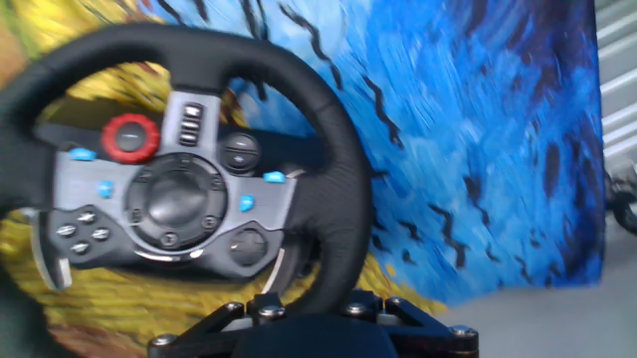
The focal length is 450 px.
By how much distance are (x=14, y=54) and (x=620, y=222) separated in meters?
0.67

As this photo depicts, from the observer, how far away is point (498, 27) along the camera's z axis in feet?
1.25

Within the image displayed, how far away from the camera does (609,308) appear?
0.64 metres

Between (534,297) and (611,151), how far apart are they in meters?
0.27

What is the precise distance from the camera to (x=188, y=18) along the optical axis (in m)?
0.36

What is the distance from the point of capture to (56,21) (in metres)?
0.36

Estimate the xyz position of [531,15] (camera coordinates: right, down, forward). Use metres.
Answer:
(0.176, -0.133, 0.378)

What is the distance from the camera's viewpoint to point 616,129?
0.47 m

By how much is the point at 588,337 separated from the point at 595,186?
0.28 meters

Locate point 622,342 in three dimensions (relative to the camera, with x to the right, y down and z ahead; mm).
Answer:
(411, 229, 613)

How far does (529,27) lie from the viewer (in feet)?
1.26

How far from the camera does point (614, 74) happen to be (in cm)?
43.3

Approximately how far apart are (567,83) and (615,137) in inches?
4.40

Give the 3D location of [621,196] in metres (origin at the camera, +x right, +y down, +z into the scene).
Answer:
(0.339, 0.024, 0.511)

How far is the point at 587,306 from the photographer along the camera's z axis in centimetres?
65.3

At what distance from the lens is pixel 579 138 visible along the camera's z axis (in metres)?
0.45
